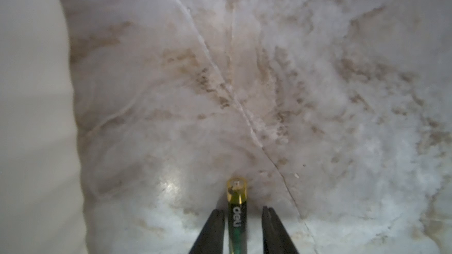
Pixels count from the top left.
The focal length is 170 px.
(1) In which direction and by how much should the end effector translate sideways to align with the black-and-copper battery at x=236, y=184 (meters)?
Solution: For the black-and-copper battery at x=236, y=184: 0.005 m left.
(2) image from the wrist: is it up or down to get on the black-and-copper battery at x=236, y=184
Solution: Move the hand up.
